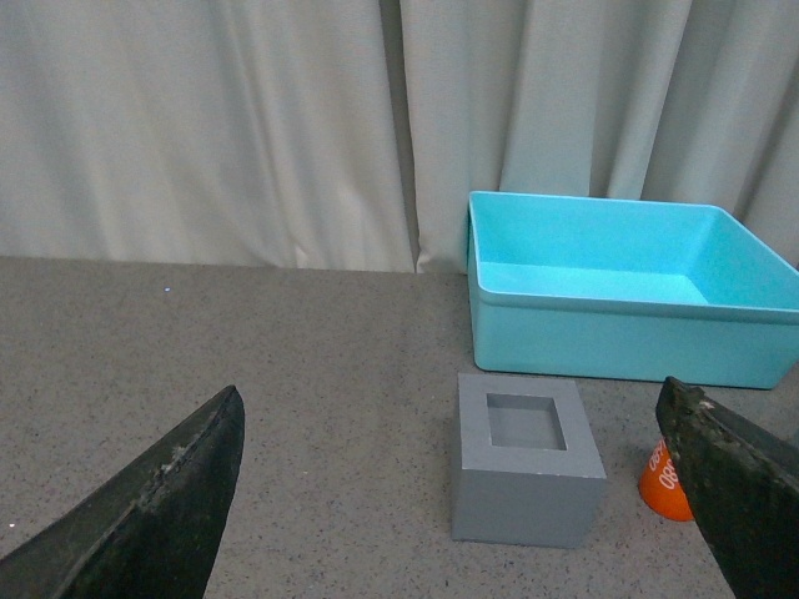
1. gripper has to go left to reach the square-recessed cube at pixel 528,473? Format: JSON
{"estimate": false}
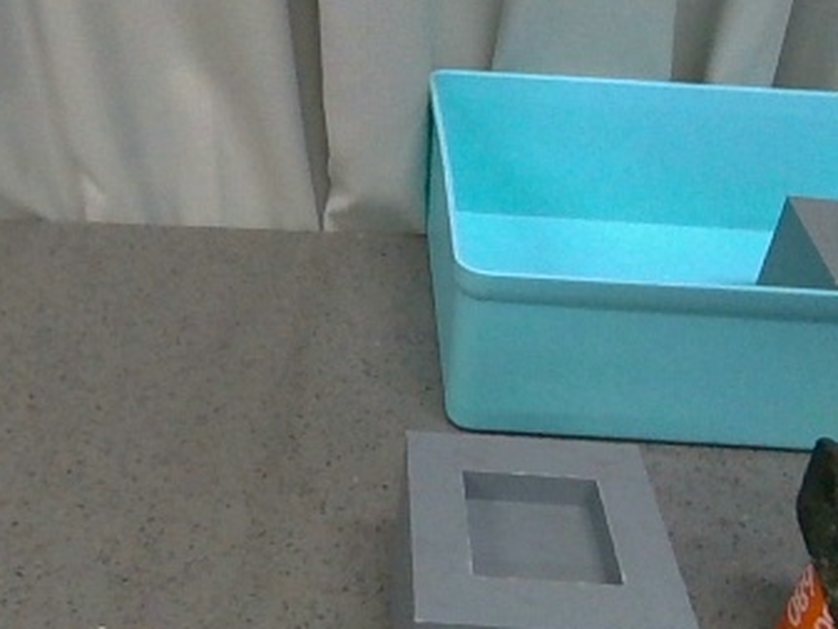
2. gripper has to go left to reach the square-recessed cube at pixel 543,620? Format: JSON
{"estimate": false}
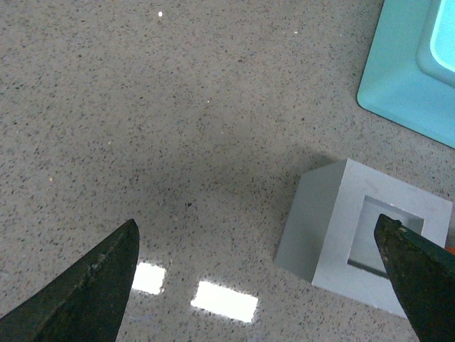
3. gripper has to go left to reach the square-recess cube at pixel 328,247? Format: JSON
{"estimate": false}
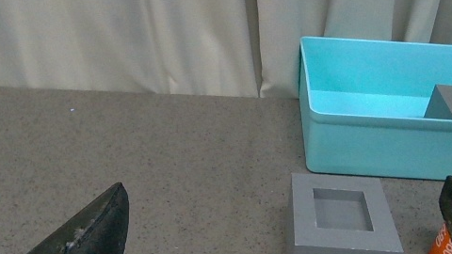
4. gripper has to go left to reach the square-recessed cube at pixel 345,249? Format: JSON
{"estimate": false}
